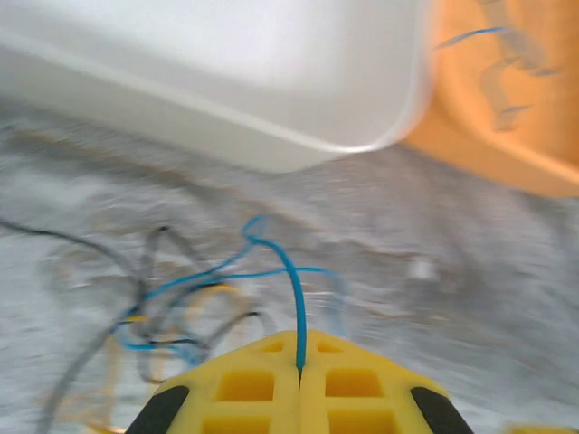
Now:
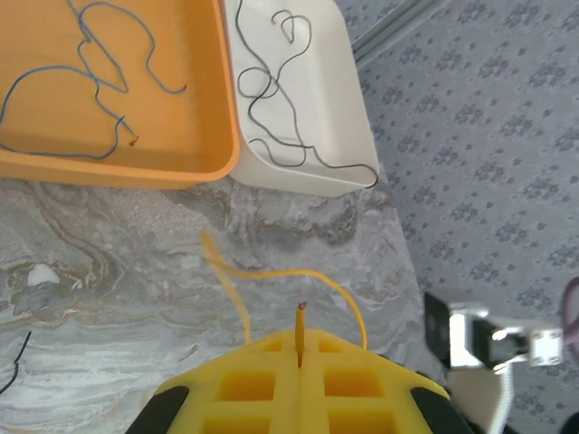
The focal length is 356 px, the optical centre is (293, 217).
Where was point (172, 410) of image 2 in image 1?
on the gripper
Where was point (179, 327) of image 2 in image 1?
[517, 364]
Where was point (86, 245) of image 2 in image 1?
[456, 244]
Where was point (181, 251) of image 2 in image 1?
[527, 272]
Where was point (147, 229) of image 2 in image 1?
[502, 237]
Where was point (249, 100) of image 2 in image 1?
out of view
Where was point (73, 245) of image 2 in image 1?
[447, 241]
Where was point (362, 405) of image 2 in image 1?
on the gripper
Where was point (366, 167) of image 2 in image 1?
out of view
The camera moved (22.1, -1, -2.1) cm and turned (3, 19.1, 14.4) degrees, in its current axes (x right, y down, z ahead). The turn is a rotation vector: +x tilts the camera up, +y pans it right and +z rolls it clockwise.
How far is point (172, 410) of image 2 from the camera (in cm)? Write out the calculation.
Same point in image 1: it moves with the camera, so can't triangulate
Estimated depth ≈ 5.7 cm
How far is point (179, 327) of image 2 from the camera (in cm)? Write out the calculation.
Same point in image 1: (517, 364)
Lens distortion: small
With the camera's turn undone = (517, 364) rotated by (-3, -19.1, -14.4) degrees = (405, 324)
Disparity in x = 405 - 179 = 226 px
Pixels from centre = 405 - 293 = 112 px
Depth = (focal length × move right - pixels from centre × move ahead) / disparity = (356 × 22.1 - 112 × (-2.1)) / 226 = (7867.6 - (-235.2)) / 226 = 8102.8 / 226 = 35.9 cm
